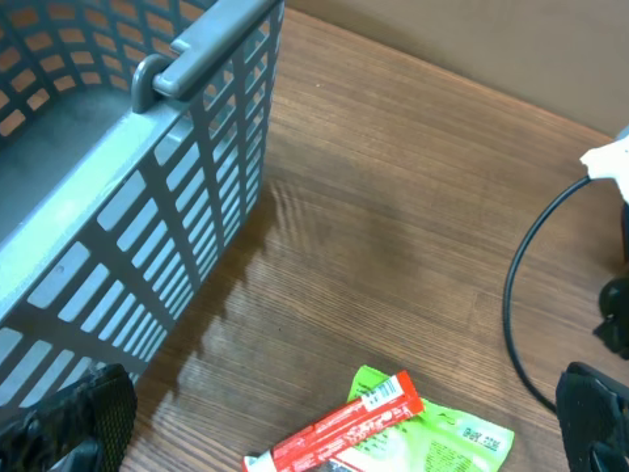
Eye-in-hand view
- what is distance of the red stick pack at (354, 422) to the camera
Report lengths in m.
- about 0.332 metres
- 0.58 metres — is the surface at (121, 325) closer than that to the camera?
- yes
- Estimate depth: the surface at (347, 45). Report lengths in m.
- about 0.558 metres
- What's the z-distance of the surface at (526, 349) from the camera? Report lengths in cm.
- about 39.8 centimetres
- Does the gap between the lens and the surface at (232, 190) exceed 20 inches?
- no
